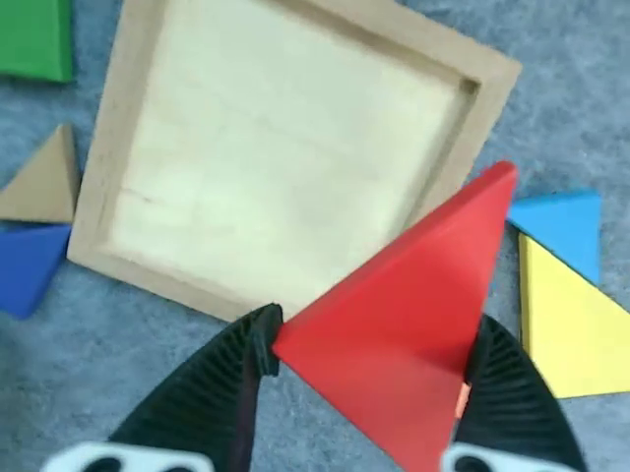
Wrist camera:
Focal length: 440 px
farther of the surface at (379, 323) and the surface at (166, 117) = The surface at (166, 117)
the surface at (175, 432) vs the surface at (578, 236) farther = The surface at (578, 236)
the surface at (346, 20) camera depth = 5.3 inches
